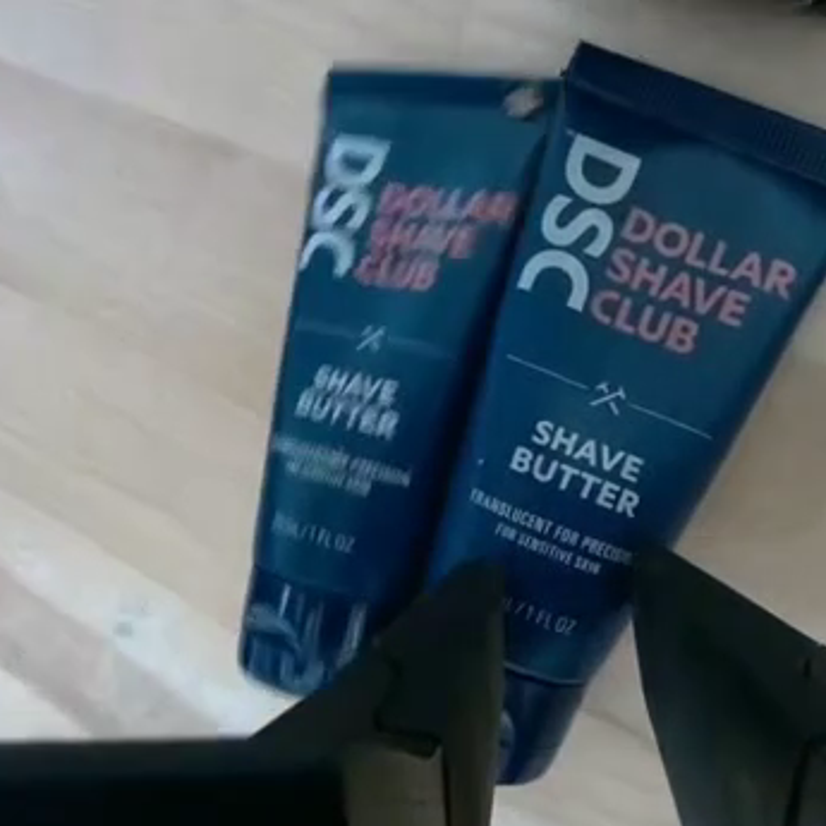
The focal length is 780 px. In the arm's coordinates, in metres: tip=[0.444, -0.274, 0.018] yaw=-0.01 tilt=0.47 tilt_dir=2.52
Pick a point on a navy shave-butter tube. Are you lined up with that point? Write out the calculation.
Navy shave-butter tube: at (702, 195)
Going straight down, the gripper lands at: (563, 573)
Error right in the image: about 0.018 m
Error up in the image: about 0.050 m
Image right, in the arm's axes = (cos(yaw), sin(yaw)) = (cos(-0.01), sin(-0.01)) = (1.000, -0.010)
Image up, in the arm's axes = (-sin(yaw), cos(yaw)) = (0.010, 1.000)
Move = error right * image right + error up * image up = 0.018 * (1.000, -0.010) + 0.050 * (0.010, 1.000) = (0.018, 0.050) m
Target = tip + move = (0.444, -0.274) + (0.018, 0.050) = (0.462, -0.224) m
Distance to move = sqrt(0.018^2 + 0.050^2) = 0.053 m
Lined up (within 0.02 m)? 0.053 >= 0.02, so no
